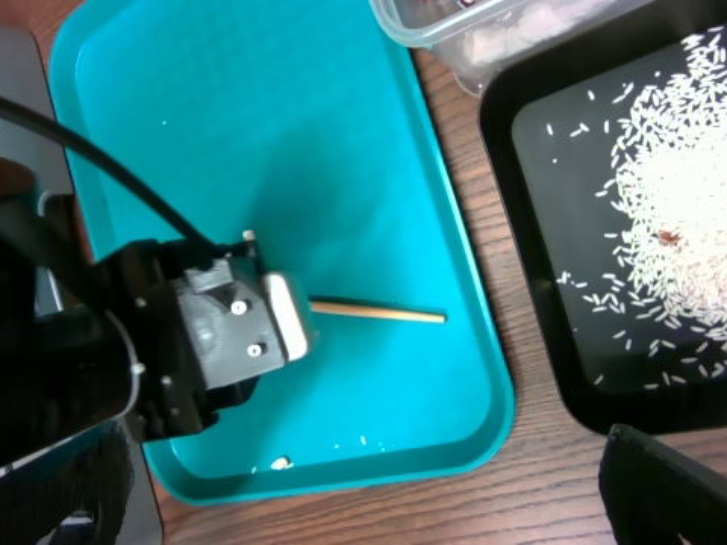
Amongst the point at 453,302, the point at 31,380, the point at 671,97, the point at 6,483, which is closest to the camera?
the point at 6,483

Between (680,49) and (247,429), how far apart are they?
359mm

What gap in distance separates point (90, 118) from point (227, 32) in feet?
0.52

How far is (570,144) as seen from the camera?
0.866ft

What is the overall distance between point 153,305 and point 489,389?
0.19m

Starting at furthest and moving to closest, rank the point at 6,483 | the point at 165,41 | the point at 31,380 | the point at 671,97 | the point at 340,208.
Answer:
the point at 165,41 → the point at 340,208 → the point at 671,97 → the point at 31,380 → the point at 6,483

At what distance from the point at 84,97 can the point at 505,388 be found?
0.41 metres

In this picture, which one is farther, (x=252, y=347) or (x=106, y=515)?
(x=252, y=347)

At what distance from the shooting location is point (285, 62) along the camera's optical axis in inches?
13.18

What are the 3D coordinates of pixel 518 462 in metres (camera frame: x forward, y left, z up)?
(0.290, -0.092, -0.112)

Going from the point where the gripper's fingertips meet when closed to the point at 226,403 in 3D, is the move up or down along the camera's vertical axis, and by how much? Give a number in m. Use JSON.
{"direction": "down", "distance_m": 0.034}

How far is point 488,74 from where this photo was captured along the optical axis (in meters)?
0.26

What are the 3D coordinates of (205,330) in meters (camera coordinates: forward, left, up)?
(0.224, 0.072, -0.027)

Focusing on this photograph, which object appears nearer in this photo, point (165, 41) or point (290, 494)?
point (290, 494)

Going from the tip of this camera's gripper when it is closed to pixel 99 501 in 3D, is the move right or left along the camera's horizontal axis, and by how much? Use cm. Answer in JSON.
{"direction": "left", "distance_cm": 4.6}

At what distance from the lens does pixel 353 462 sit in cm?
33.0

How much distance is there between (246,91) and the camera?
35.0cm

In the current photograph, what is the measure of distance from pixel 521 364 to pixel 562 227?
0.08 metres

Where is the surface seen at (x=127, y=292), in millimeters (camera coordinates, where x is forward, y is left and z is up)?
(238, 114, -10)

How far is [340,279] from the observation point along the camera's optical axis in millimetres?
328

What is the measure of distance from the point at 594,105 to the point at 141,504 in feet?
1.47

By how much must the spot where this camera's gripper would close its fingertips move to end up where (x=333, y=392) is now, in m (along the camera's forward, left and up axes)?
(0.241, 0.020, -0.048)

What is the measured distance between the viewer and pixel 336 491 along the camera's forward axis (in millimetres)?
346

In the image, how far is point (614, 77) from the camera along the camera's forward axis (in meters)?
0.25

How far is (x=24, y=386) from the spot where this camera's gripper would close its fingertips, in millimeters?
158

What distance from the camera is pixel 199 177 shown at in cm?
37.2

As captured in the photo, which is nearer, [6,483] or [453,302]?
[6,483]
